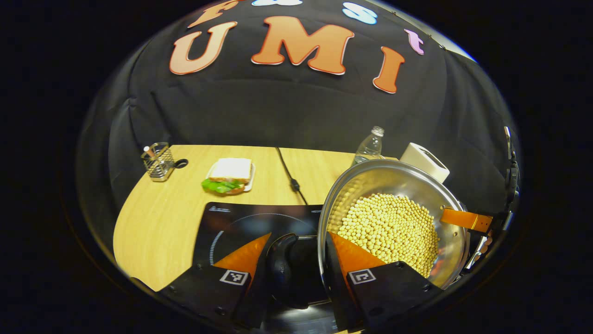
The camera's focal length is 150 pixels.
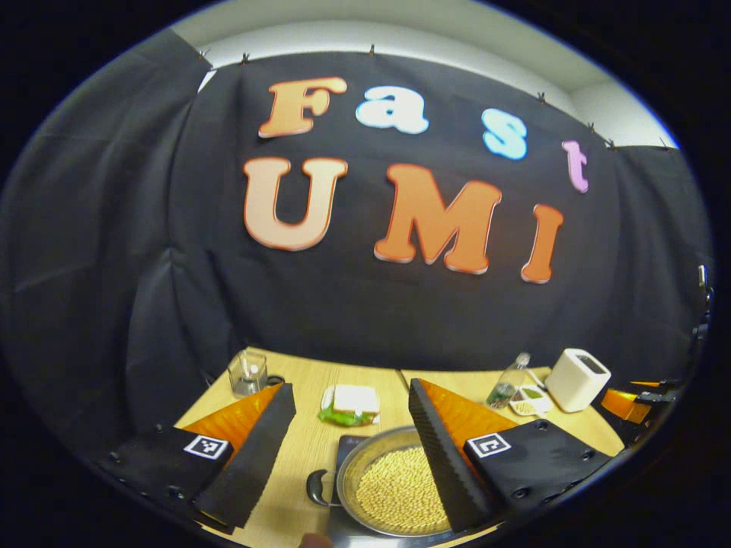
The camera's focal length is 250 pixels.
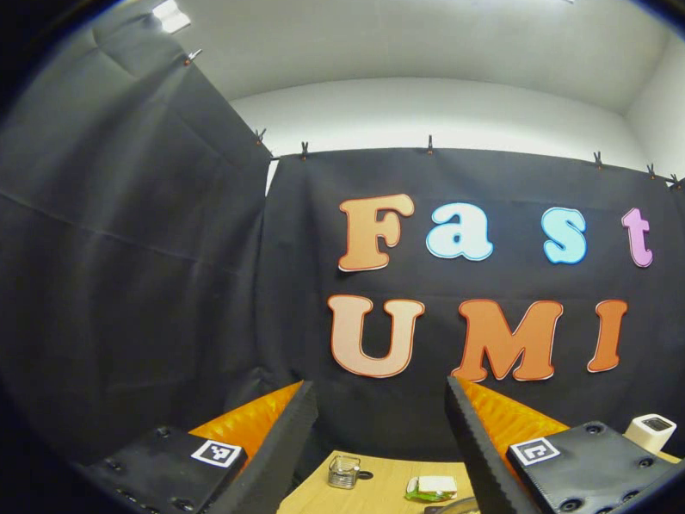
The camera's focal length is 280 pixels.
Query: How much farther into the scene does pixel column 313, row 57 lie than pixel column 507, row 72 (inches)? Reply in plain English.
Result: 12.5 in.
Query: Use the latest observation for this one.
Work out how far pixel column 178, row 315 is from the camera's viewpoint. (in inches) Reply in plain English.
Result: Somewhere near 26.2 in.
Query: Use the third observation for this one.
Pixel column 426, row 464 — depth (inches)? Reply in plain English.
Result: 24.4 in, roughly.
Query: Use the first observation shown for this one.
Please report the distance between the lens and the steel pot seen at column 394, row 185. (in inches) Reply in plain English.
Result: About 9.0 in.
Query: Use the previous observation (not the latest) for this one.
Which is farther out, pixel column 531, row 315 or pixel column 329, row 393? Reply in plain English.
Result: It's pixel column 531, row 315.
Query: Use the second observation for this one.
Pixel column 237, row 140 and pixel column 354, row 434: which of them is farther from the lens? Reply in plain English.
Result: Pixel column 237, row 140, by depth.
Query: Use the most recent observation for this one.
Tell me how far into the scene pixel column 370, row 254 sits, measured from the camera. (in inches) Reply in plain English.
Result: Estimated at 35.9 in.
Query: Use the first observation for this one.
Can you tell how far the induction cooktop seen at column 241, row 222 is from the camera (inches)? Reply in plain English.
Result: The induction cooktop seen at column 241, row 222 sits about 9.5 in away.
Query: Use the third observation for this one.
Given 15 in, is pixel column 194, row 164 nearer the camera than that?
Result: no
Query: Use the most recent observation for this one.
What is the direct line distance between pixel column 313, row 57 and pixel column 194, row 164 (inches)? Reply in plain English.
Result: Somewhere around 82.6 in.
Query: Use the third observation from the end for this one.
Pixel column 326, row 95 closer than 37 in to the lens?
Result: yes
